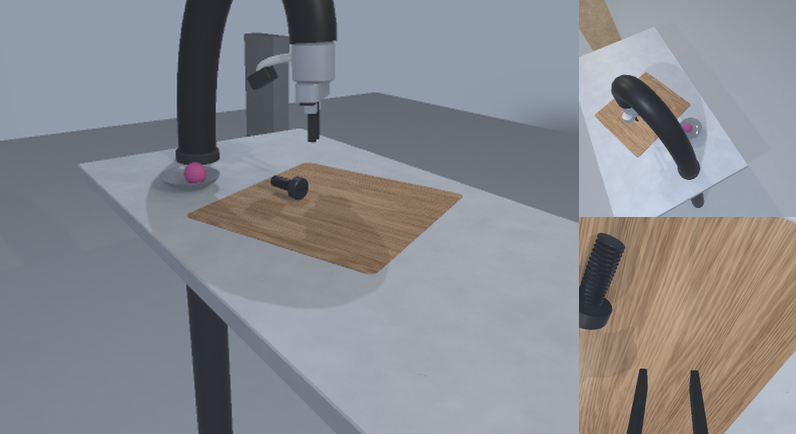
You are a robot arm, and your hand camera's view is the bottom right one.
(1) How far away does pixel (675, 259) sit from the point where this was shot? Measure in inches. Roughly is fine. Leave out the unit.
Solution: 7
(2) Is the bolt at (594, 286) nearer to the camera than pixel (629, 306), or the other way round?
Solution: bolt at (594, 286)
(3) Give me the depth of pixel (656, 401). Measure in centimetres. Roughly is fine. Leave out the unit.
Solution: 25
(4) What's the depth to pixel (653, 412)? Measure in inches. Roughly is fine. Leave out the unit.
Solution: 10
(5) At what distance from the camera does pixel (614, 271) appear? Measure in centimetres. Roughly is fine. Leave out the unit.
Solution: 15
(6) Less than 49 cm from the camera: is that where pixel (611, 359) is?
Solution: Yes.
